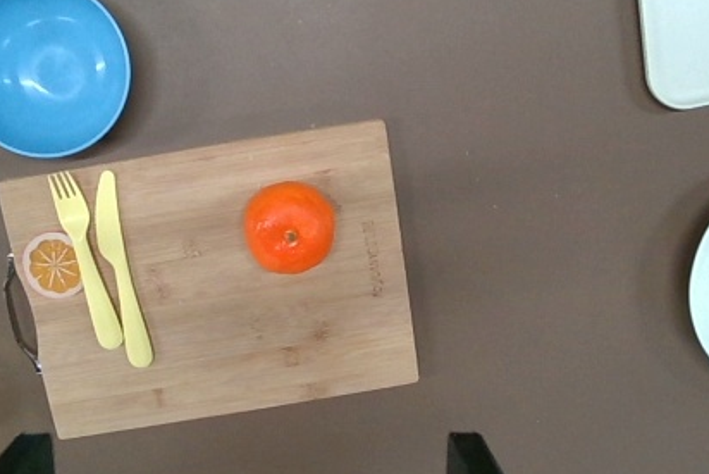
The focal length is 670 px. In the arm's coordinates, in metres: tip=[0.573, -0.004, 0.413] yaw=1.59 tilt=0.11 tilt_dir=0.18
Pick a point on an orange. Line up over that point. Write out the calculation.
Orange: pixel (286, 218)
Going straight down, the gripper lands at: (272, 173)
Error right in the picture: about 0.010 m
Error up in the picture: about -0.024 m
Picture right, in the arm's axes = (cos(yaw), sin(yaw)) = (cos(1.59), sin(1.59)) = (-0.019, 1.000)
Picture up, in the arm's axes = (-sin(yaw), cos(yaw)) = (-1.000, -0.019)
Move = error right * picture right + error up * picture up = 0.010 * (-0.019, 1.000) + (-0.024) * (-1.000, -0.019) = (0.024, 0.010) m
Target = tip + move = (0.573, -0.004) + (0.024, 0.010) = (0.597, 0.006) m
Length of the move = sqrt(0.024^2 + 0.010^2) = 0.026 m
Lined up to begin with (within 0.02 m)? 0.026 >= 0.02, so no
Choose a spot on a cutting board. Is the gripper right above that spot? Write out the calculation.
Cutting board: pixel (245, 335)
Going straight down, the gripper lands at: (272, 173)
Error right in the picture: about -0.029 m
Error up in the picture: about -0.141 m
Picture right, in the arm's axes = (cos(yaw), sin(yaw)) = (cos(1.59), sin(1.59)) = (-0.019, 1.000)
Picture up, in the arm's axes = (-sin(yaw), cos(yaw)) = (-1.000, -0.019)
Move = error right * picture right + error up * picture up = -0.029 * (-0.019, 1.000) + (-0.141) * (-1.000, -0.019) = (0.142, -0.026) m
Target = tip + move = (0.573, -0.004) + (0.142, -0.026) = (0.715, -0.030) m
Length of the move = sqrt(0.142^2 + (-0.026)^2) = 0.144 m
Lined up (within 0.02 m)? 0.144 >= 0.02, so no
